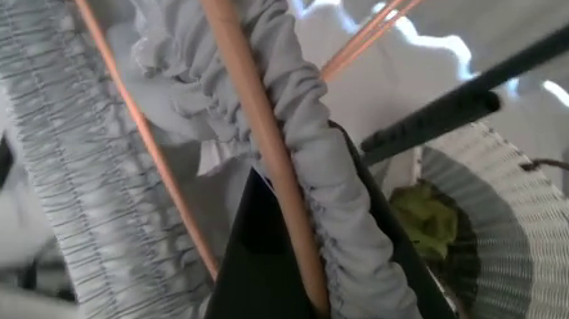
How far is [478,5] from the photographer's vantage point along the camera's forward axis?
1.167m

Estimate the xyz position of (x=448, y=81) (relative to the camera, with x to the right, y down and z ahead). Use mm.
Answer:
(535, -257, 1376)

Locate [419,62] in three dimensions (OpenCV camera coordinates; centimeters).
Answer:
(43.7, -32.0, 136.6)

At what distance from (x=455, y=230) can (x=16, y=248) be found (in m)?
0.938

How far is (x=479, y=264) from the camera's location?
1073mm

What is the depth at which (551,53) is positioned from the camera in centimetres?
36.4

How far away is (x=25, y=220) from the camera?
963 mm

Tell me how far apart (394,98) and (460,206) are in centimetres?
40.0

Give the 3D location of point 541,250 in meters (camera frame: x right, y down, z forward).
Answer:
(0.538, 0.189, 0.902)

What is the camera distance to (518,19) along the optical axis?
3.832 ft

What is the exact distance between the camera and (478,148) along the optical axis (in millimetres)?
858

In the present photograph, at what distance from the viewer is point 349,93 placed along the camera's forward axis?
4.165 feet

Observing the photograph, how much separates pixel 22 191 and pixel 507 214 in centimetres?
112.6

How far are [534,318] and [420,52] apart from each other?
0.843 metres

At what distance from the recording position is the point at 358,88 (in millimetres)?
1282

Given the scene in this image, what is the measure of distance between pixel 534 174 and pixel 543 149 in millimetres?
725

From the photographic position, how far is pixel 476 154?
0.878m

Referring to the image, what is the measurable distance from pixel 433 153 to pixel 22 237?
96.6 centimetres
